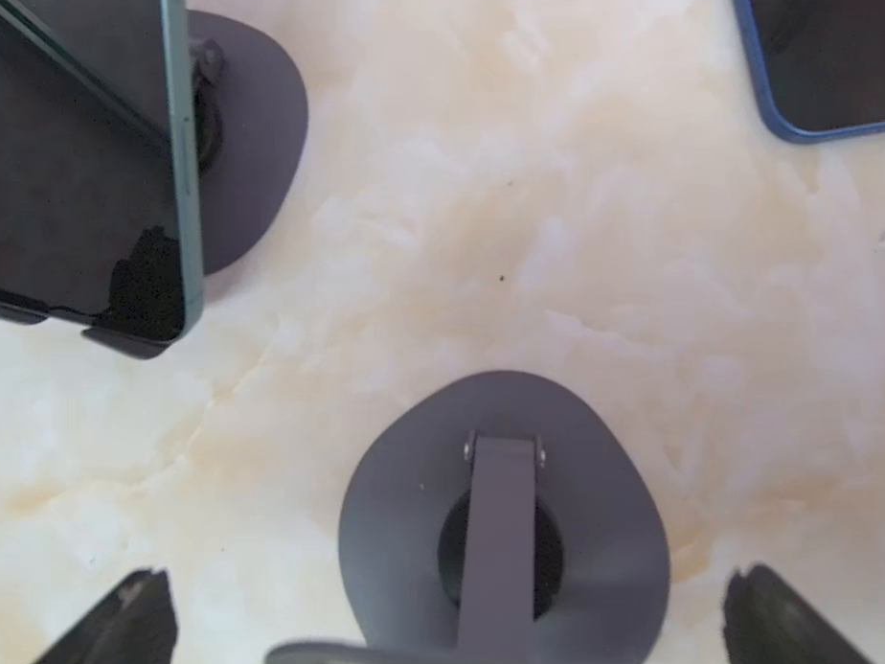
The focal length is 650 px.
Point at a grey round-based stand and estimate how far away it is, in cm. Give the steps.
Position in the image: (599, 627)
Edge pixels: (345, 499), (664, 535)
Apparent size = sqrt((664 - 345)^2 + (535 - 499)^2) = 321 px
Actual size ≈ 8.5 cm
Depth = focal length * actual size / apparent size = 650 * 8.5 / 321 = 17.2 cm
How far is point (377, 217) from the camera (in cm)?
19.5
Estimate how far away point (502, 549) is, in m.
0.143
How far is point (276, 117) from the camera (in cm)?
20.4
